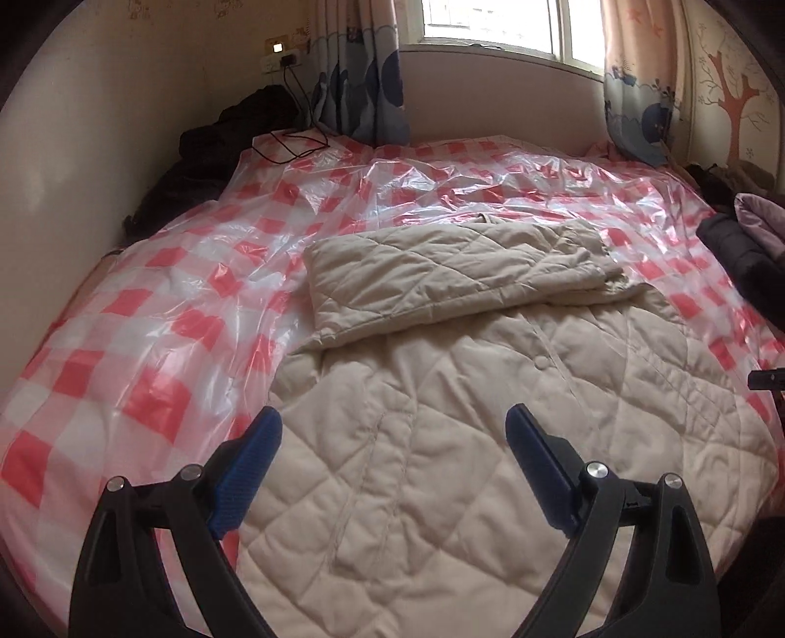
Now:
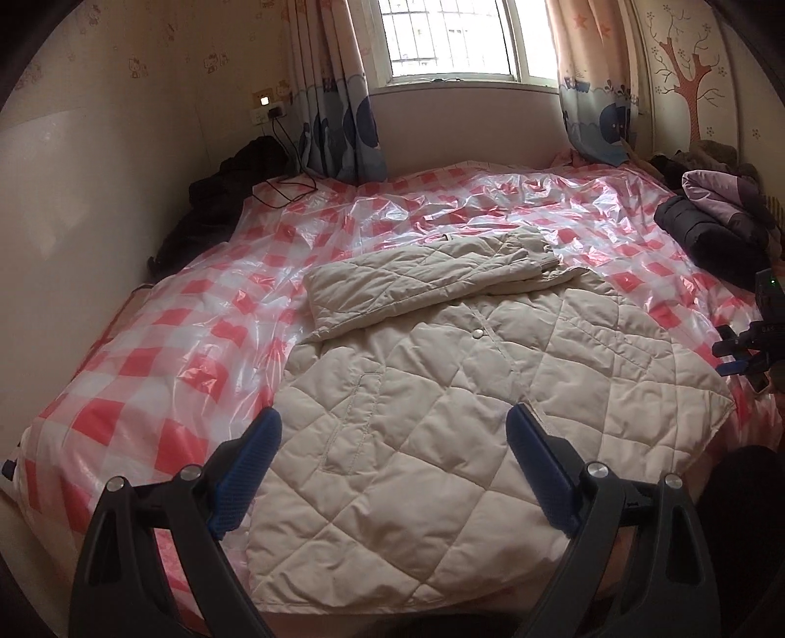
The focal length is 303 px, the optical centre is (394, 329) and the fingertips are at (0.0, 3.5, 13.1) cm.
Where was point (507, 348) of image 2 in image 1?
[580, 389]
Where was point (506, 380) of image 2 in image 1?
[586, 443]
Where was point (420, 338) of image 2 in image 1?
[467, 363]
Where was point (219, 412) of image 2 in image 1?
[176, 454]
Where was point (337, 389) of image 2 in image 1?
[347, 437]
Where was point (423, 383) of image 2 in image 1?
[475, 439]
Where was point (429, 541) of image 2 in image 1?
out of view
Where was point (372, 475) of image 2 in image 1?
[401, 585]
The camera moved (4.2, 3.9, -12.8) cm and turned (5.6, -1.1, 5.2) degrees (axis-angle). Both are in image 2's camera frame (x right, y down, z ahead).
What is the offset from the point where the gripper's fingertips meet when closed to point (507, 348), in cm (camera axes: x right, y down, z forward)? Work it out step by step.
Same point in image 1: (580, 389)
Lens distortion: too large to triangulate
Depth by eye: about 35.6 cm
Right of the camera: about 14.0 cm
Down from the camera: about 2.3 cm
Offset = (right, down, depth) - fingertips = (14.0, 2.3, 35.6) - (0.0, 3.5, 13.1) = (14.0, -1.2, 22.5) cm
Between the fingers? no
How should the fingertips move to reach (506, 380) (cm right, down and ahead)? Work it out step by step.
Same point in image 1: (586, 443)
Lens distortion: too large to triangulate
Depth by eye: about 31.1 cm
Right of the camera: about 12.2 cm
Down from the camera: about 5.5 cm
Offset = (right, down, depth) - fingertips = (12.2, 5.5, 31.1) - (0.0, 3.5, 13.1) = (12.2, 2.0, 18.0) cm
Between the fingers? no
